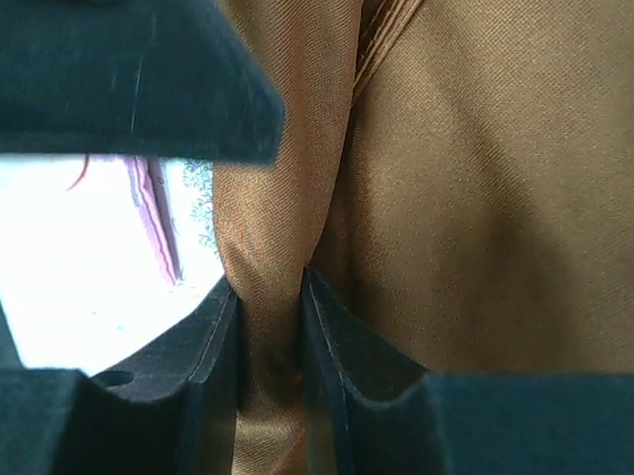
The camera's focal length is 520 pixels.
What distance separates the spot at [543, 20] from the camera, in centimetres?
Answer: 10.0
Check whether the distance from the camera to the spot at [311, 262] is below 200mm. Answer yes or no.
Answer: yes
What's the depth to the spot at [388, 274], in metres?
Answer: 0.133
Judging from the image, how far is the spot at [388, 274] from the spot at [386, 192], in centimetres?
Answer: 2.1
